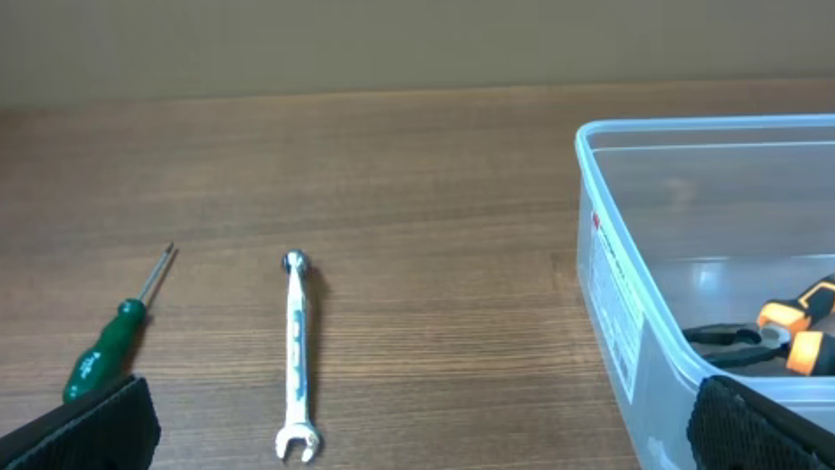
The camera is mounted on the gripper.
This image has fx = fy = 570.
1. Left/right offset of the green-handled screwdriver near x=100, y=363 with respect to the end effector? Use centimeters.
17.2 centimeters to the left
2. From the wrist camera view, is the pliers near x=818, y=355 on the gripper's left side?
no
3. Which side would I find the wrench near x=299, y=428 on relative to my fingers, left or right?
left
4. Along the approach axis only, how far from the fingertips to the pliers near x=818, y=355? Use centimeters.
14.7 centimeters
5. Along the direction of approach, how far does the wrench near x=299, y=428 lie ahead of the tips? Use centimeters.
12.4 centimeters
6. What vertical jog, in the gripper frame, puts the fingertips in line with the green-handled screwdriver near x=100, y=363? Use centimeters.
13.5 centimeters down
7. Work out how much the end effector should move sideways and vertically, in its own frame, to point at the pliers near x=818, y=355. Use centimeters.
19.3 centimeters to the right; 11.9 centimeters down
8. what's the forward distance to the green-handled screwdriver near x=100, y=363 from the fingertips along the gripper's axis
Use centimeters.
15.7 centimeters
